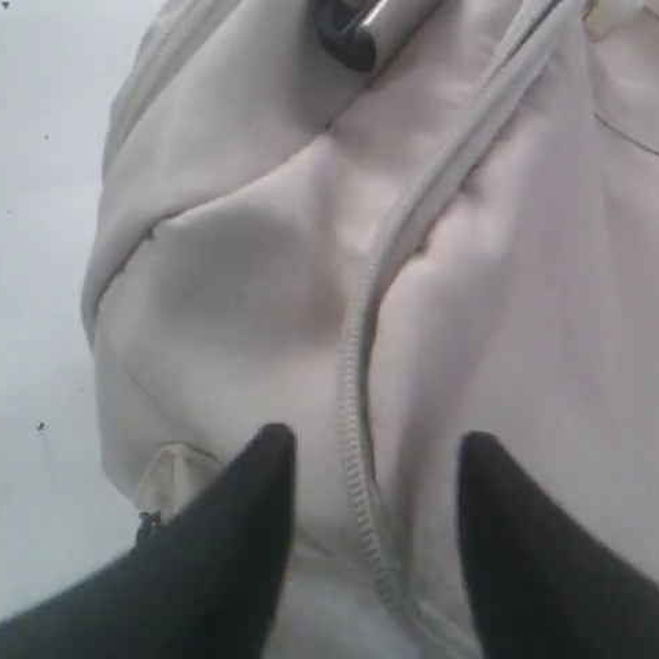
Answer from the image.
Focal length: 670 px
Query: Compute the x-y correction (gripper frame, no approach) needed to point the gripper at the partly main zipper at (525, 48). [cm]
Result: Right: 3.9 centimetres, then up: 7.1 centimetres.
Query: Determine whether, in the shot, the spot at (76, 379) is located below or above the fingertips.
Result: Above.
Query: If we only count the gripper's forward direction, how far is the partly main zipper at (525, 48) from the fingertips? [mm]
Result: 86 millimetres.
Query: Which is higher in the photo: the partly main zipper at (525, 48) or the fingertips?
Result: The partly main zipper at (525, 48).
